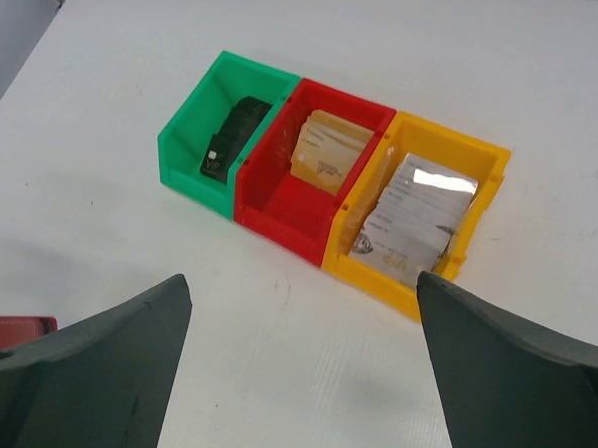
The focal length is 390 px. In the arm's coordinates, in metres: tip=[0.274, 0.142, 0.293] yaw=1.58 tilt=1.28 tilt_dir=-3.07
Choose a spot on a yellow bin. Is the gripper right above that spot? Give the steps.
Yellow bin: pixel (473, 157)
Going straight down, the gripper lands at: (364, 354)
Gap right in the picture ≈ 0.125 m
Gap up in the picture ≈ 0.182 m
Picture right, in the arm's axes = (cos(yaw), sin(yaw)) = (cos(1.58), sin(1.58)) = (-0.009, 1.000)
Picture up, in the arm's axes = (-sin(yaw), cos(yaw)) = (-1.000, -0.009)
Move = gap right × picture right + gap up × picture up = 0.125 × (-0.009, 1.000) + 0.182 × (-1.000, -0.009) = (-0.183, 0.123) m
Target = tip + move = (0.274, 0.142) + (-0.183, 0.123) = (0.091, 0.265) m
Distance to move = √((-0.183)² + 0.123²) = 0.220 m
Lined up (within 0.02 m)? 0.220 ≥ 0.02, so no
